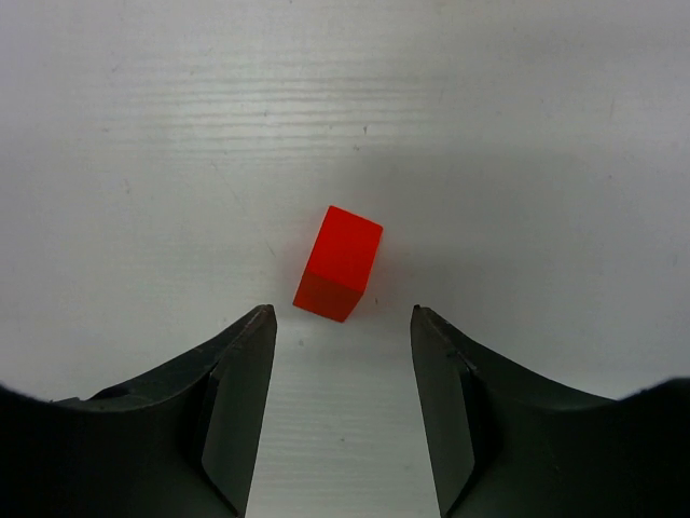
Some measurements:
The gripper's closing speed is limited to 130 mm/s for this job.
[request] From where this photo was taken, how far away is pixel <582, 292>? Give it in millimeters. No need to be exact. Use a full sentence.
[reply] Seen from the camera, pixel <582, 292> lies at a depth of 184 millimetres.
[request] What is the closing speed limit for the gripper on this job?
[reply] 130 mm/s
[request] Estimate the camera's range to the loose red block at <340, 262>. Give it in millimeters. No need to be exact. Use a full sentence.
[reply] Seen from the camera, the loose red block at <340, 262> lies at a depth of 167 millimetres.
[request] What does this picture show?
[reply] A small red block lies on a pale, lightly marked surface, with the two dark fingers of a gripper reaching in from the bottom of the view.
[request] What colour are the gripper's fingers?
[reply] Black
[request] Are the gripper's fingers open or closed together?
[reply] The gripper's fingers are open, with a gap between them.
